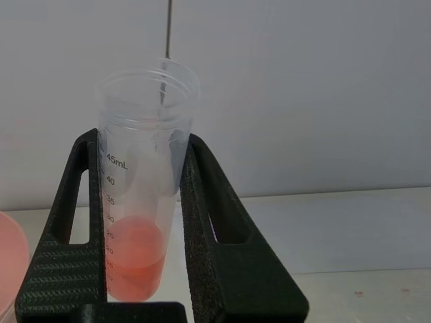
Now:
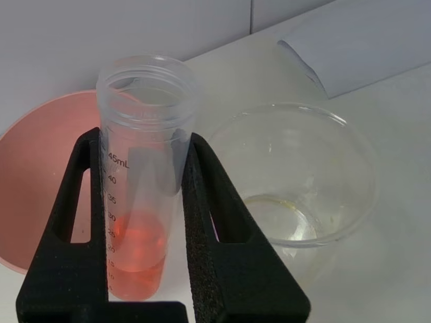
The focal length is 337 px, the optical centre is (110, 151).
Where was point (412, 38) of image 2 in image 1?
hidden
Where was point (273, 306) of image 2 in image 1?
on the gripper
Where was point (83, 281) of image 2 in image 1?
on the gripper
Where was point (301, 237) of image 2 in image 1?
out of view
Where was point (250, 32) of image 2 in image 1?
hidden
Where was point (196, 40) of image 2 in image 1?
hidden
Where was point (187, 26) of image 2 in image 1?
hidden
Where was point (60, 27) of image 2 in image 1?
[2, 154]
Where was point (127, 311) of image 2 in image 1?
on the gripper
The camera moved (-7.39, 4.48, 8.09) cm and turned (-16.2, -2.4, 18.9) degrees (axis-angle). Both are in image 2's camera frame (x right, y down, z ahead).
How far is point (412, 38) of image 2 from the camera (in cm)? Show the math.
In image 1: hidden, so can't triangulate
Depth by eye ≈ 29.9 cm
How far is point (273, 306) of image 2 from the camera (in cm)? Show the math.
In image 1: it moves with the camera, so can't triangulate
Depth by eye ≈ 6.4 cm
